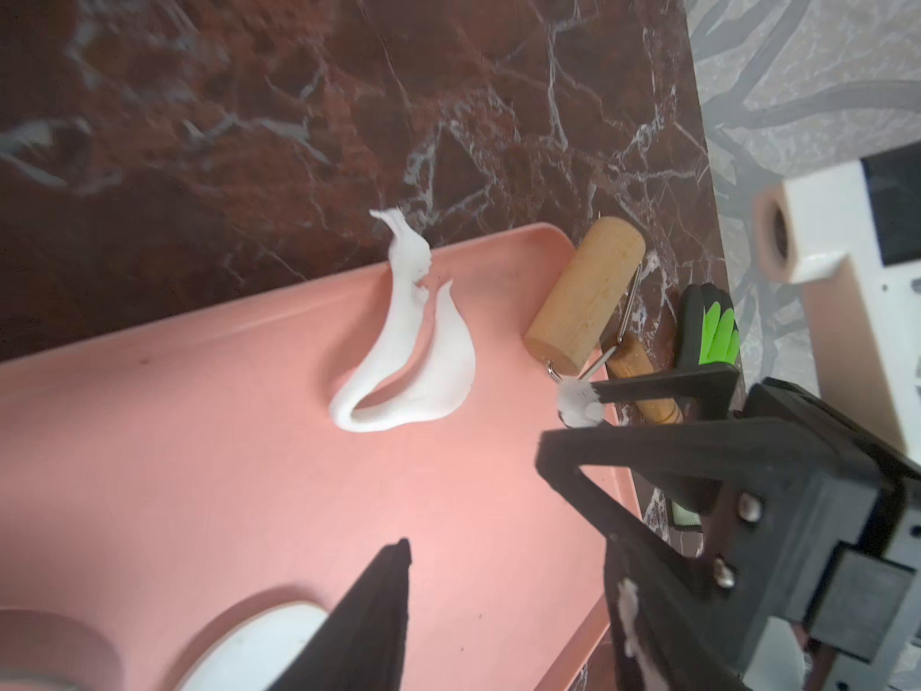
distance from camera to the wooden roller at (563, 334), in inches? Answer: 8.8 in.
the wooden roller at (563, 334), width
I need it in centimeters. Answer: 3.8 cm.
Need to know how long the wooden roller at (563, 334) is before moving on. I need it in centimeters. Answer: 9.7 cm.
